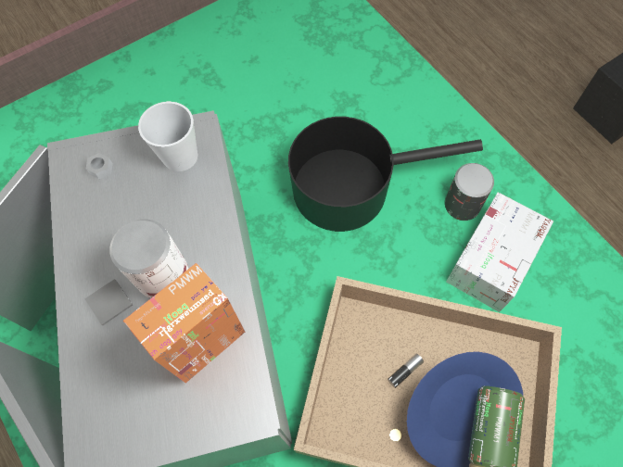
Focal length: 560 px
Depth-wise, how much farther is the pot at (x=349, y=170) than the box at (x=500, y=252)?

Around 0.182 m deeper.

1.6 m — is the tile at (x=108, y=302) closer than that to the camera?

yes

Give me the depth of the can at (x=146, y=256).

It's about 0.695 m away.

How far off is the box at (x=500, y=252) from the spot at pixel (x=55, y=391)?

Just about 0.779 m.

